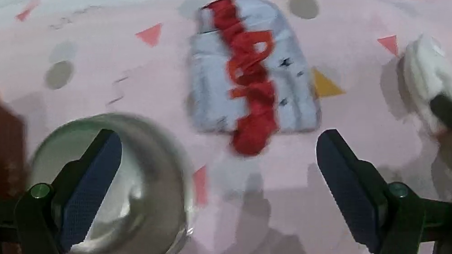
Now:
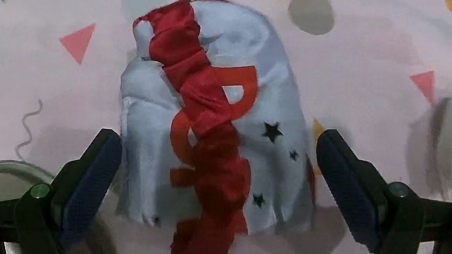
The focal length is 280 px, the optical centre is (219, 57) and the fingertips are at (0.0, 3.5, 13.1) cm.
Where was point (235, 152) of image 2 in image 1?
[265, 78]
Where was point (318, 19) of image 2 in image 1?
[309, 10]
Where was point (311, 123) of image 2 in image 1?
[310, 67]
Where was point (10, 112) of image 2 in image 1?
[100, 82]
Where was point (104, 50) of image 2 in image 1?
[171, 37]
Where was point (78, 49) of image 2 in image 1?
[151, 38]
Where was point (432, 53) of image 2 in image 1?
[396, 24]
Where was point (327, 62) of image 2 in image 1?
[318, 33]
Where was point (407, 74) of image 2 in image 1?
[376, 37]
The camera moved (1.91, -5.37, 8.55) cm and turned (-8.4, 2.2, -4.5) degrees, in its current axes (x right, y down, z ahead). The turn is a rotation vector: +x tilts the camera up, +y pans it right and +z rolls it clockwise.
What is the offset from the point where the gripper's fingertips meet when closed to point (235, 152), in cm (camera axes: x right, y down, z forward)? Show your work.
In image 1: (265, 78)
Lens distortion: small
Without the rotation = (265, 78) rotated by (8.4, -2.2, 4.5) degrees = (254, 40)
Shift in y = 40 − 152 = -112 px
Pixels from centre = 40 − 57 = -17 px
Depth = (focal length × move down − pixels from centre × move ahead) ÷ shift = (280 × (-5.37) − (-17) × 8.55) ÷ (-112) = (-1503.6 − (-145.35)) ÷ (-112) = -1358.25 ÷ (-112) = 12.1 cm
Right of the camera ≈ 0.7 cm
Down from the camera ≈ 4.3 cm
From the fingertips = (right, down, depth) − fingertips = (0.7, 4.3, 12.1) − (0.0, 3.5, 13.1) = (0.7, 0.8, -1.0) cm
If I closed now, would that point be between the fingertips? yes
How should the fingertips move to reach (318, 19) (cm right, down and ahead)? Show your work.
In image 1: (309, 10)
Lens distortion: small
Without the rotation = (309, 10) rotated by (8.4, -2.2, 4.5) degrees = (305, -26)
Shift in y = -26 − 19 = -45 px
Pixels from centre = -26 − 57 = -83 px
Depth = (focal length × move down − pixels from centre × move ahead) ÷ shift = (280 × (-5.37) − (-83) × 8.55) ÷ (-45) = (-1503.6 − (-709.65)) ÷ (-45) = -793.95 ÷ (-45) = 17.6 cm
Right of the camera ≈ 6.5 cm
Down from the camera ≈ -2.5 cm
From the fingertips = (right, down, depth) − fingertips = (6.5, -2.5, 17.6) − (0.0, 3.5, 13.1) = (6.5, -6.0, 4.5) cm
If I closed now, would that point be between the fingertips? no
